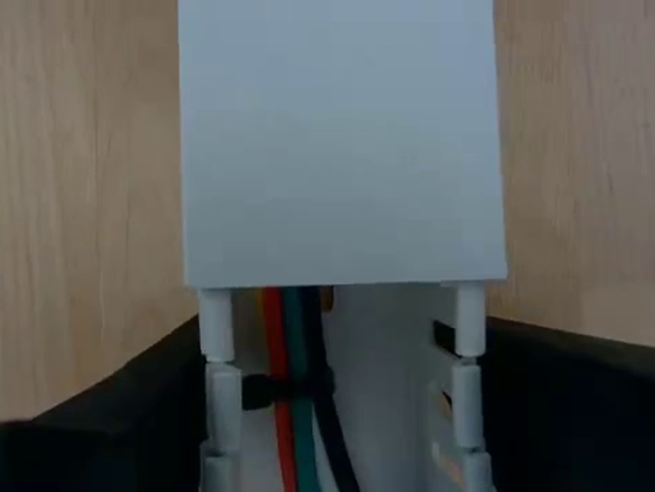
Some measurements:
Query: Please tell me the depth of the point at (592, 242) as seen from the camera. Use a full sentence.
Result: The point at (592, 242) sits 0.123 metres from the camera.
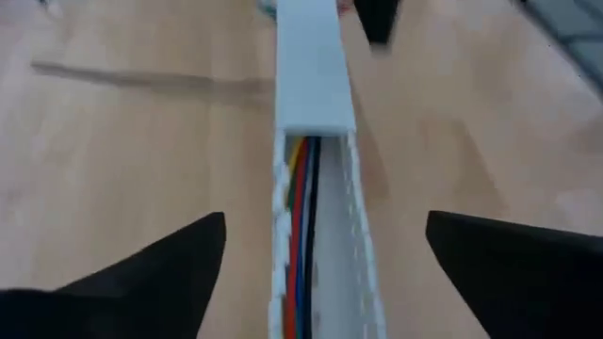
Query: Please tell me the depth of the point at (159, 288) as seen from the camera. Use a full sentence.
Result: The point at (159, 288) sits 0.063 metres from the camera.
